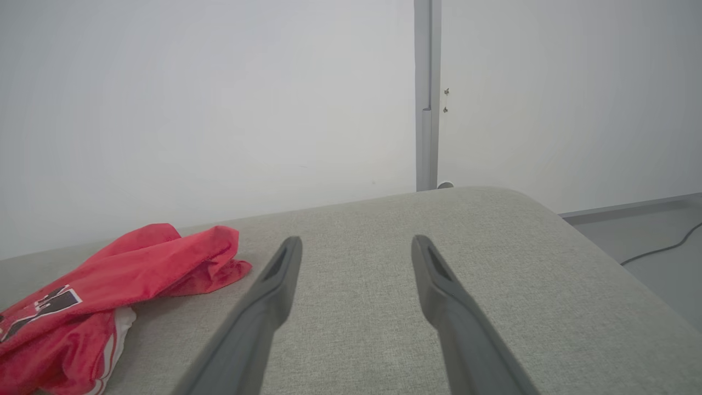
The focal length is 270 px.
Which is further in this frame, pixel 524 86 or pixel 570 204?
pixel 570 204

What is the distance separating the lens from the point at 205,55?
0.483m

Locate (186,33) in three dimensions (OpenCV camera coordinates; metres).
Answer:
(-0.288, -0.288, 0.464)

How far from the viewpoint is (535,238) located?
1.119 ft

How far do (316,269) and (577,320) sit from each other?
260 mm

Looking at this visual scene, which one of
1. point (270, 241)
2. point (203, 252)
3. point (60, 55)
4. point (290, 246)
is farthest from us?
point (60, 55)

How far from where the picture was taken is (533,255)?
1.035ft

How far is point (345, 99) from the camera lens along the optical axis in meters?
0.552

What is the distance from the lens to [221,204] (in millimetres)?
630

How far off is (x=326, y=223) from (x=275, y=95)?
28.9cm

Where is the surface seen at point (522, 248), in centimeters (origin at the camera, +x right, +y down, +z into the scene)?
(21.1, 6.4, 32.7)

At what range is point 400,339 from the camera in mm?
235

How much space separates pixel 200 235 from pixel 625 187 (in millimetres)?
1160

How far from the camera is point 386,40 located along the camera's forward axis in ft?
1.664

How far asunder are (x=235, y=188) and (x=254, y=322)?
0.595 m

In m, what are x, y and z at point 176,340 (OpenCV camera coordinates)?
(-0.168, 0.139, 0.256)

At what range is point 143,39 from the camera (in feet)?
1.505

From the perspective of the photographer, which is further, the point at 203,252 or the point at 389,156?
the point at 389,156

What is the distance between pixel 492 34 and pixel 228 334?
72.3cm

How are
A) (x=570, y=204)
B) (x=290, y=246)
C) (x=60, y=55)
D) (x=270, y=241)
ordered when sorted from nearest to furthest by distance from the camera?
(x=290, y=246) → (x=270, y=241) → (x=60, y=55) → (x=570, y=204)

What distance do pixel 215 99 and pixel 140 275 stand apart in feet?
1.245

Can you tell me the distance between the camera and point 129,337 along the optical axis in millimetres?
264

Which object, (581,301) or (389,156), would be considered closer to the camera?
(581,301)
